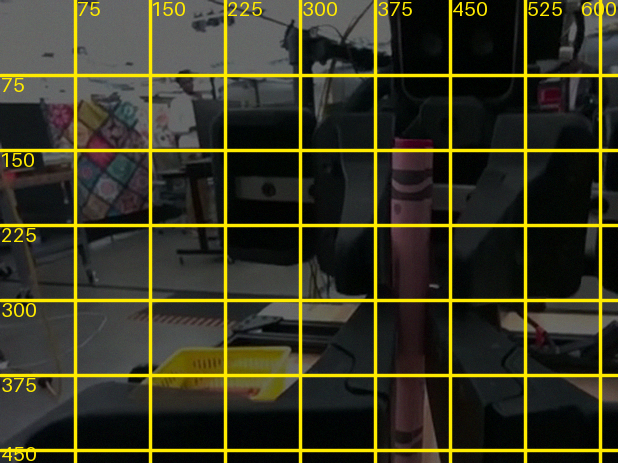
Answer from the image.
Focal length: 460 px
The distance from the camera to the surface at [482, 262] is 9.5 cm.
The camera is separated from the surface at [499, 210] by 10.6 cm.
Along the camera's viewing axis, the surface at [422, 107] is 16.5 cm out.
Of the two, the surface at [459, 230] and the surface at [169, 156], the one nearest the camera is the surface at [459, 230].
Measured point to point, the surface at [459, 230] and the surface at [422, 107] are 8.1 cm apart.
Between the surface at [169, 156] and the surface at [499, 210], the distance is 508.6 cm.
